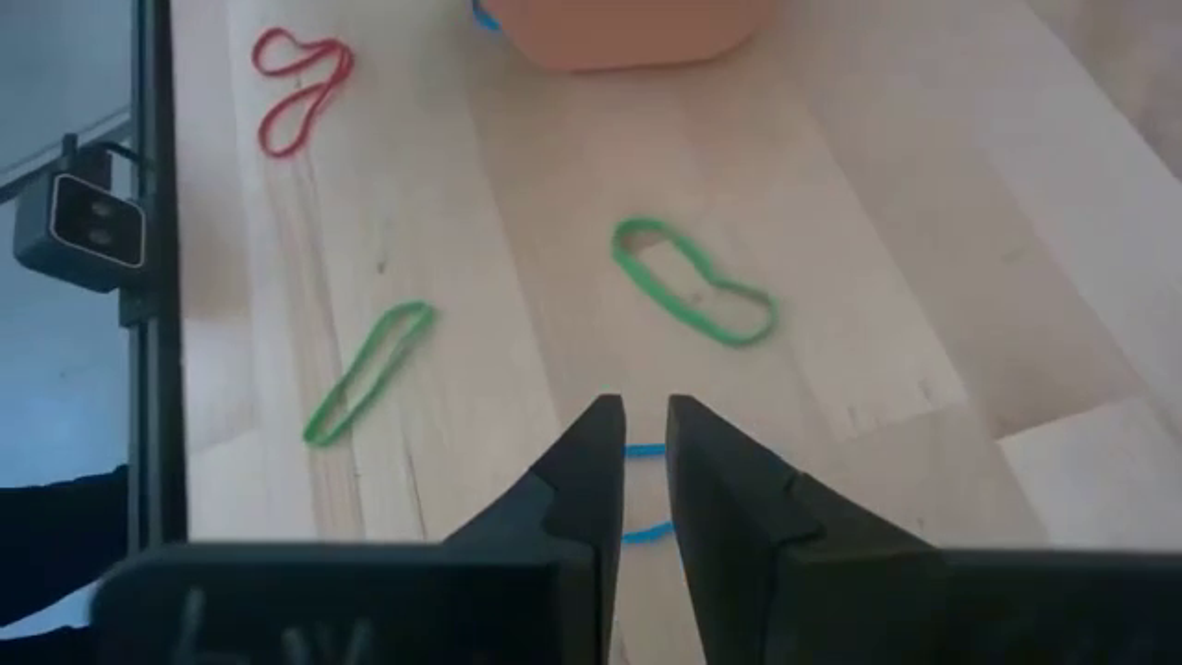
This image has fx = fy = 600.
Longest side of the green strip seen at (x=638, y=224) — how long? 0.077 metres
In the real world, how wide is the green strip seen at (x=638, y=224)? 0.026 metres
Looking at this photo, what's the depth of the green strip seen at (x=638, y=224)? 0.257 metres
